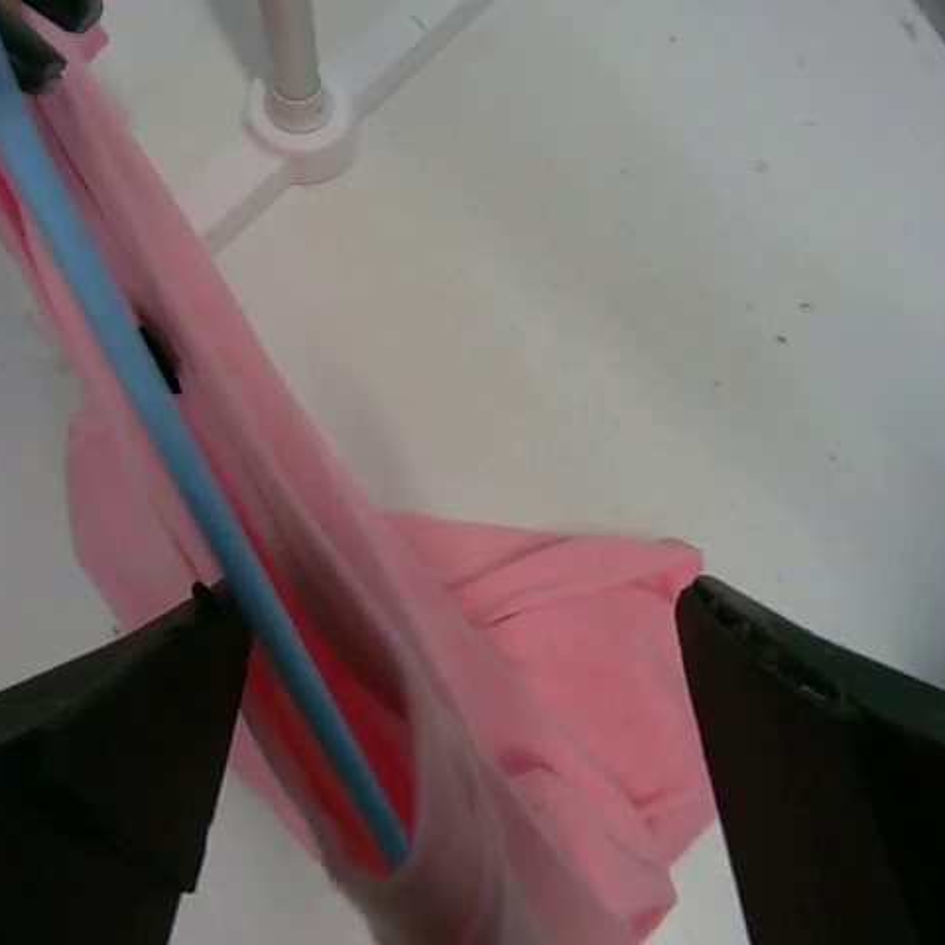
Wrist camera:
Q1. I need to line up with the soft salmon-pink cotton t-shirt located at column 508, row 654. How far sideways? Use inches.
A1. 0.9 inches to the right

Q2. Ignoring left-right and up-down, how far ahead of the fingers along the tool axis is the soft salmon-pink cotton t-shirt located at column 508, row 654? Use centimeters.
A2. 9.8 centimeters

